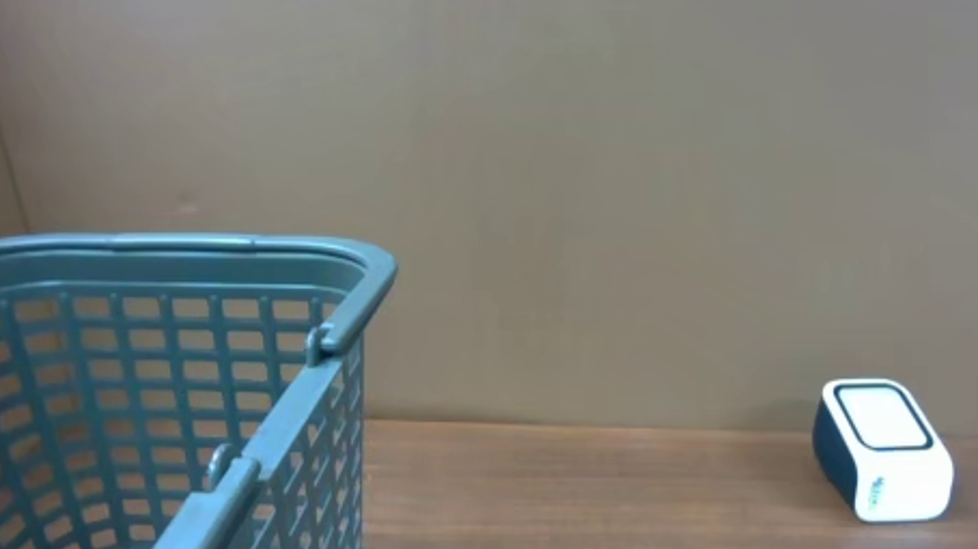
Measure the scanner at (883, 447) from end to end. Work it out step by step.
True size ≈ 14.1 cm
Edges: (883, 379), (883, 522)
Size in pixels = 522 - 379 = 143 px
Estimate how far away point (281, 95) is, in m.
0.658
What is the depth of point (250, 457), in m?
0.224
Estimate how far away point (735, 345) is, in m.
0.734
